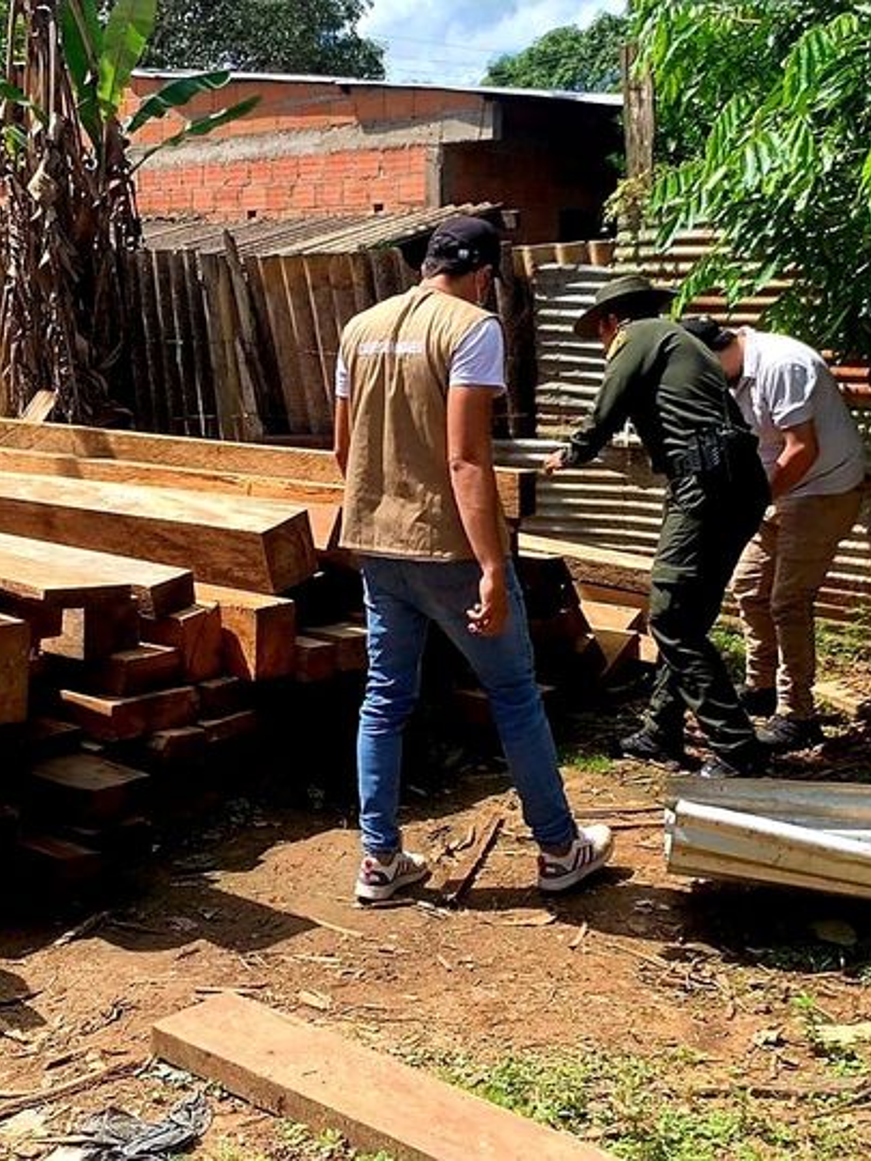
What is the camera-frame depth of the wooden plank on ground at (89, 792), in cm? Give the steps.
Opposite edges: (31, 768), (141, 804)
Physical size parallel to the image plane ≈ 34.0 cm
Apparent size = √((141 − 31)² + (804 − 768)²) = 116 px
Focal length ≈ 1500 px
Distance = focal length × physical size / apparent size = 1500 × 34.0 / 116 = 439.7 cm
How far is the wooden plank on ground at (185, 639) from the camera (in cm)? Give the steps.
Opposite edges: (141, 632), (223, 632)
Physical size parallel to the image plane ≈ 26.5 cm
Apparent size = 223 − 141 = 82 px
Distance = focal length × physical size / apparent size = 1500 × 26.5 / 82 = 484.8 cm
